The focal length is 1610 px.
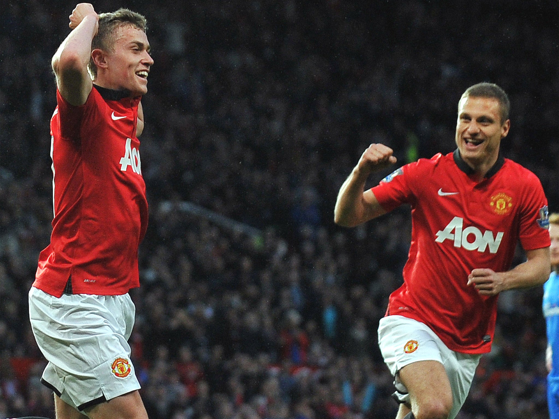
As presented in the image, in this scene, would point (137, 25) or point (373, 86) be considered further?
point (373, 86)

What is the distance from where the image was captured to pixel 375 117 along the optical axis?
32.0 m

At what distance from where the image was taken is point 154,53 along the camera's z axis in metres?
31.1

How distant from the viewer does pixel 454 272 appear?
8.95m

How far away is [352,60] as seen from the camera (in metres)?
34.6

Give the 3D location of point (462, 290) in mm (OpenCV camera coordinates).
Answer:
(1017, 450, 8961)

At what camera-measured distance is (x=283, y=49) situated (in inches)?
1339

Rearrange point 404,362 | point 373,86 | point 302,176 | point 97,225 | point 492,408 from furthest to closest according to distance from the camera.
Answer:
point 373,86
point 302,176
point 492,408
point 404,362
point 97,225

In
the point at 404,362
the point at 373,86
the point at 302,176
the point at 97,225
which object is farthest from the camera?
the point at 373,86

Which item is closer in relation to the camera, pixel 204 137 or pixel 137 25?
pixel 137 25

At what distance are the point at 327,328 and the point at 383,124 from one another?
9027 mm

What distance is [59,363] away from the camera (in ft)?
23.5

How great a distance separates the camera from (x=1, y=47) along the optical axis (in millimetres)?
28406

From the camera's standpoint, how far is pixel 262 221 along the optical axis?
88.0ft

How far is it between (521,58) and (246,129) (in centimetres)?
890

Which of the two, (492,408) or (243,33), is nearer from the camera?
(492,408)

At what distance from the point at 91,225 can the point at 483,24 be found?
3083 centimetres

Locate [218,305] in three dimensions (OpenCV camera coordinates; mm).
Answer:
(-847, 1330, 22281)

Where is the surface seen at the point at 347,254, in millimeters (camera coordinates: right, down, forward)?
(1101, 729, 26172)

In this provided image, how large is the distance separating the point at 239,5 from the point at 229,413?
56.3ft

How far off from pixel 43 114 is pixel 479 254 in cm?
1881

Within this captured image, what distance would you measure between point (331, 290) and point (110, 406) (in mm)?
17406

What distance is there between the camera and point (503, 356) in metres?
23.7
